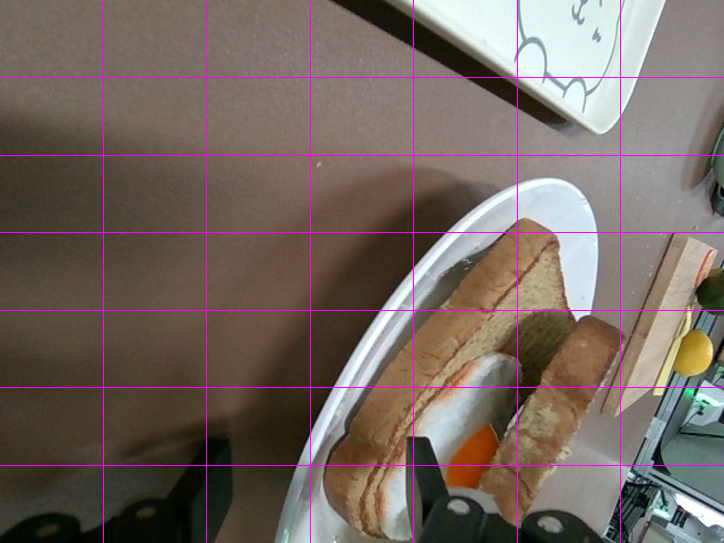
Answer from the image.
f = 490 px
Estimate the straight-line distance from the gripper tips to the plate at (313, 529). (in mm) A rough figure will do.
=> 32 mm
